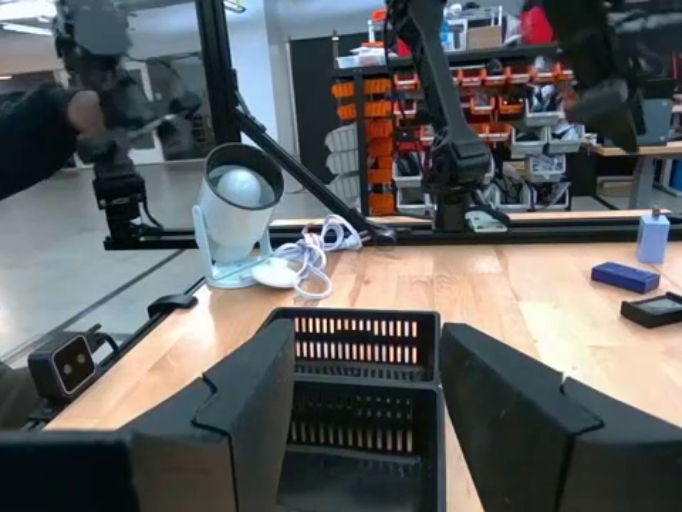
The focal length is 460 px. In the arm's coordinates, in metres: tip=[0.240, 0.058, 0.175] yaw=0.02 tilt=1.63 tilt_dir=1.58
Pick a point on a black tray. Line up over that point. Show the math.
Black tray: at (364, 457)
Going straight down, the gripper lands: below the image
Gap right in the image ≈ 0.003 m
Gap up in the image ≈ 0.167 m
Image right, in the arm's axes = (cos(yaw), sin(yaw)) = (cos(0.02), sin(0.02)) = (1.000, 0.020)
Image up, in the arm's axes = (-sin(yaw), cos(yaw)) = (-0.020, 1.000)
Move = gap right · image right + gap up · image up = 0.003 · (1.000, 0.020) + 0.167 · (-0.020, 1.000) = (0.000, 0.167) m
Target = tip + move = (0.240, 0.058) + (0.000, 0.167) = (0.240, 0.225) m
Distance to move = √(0.000² + 0.167²) = 0.167 m
Lined up before moving (within 0.02 m)? 0.167 ≥ 0.02, so no
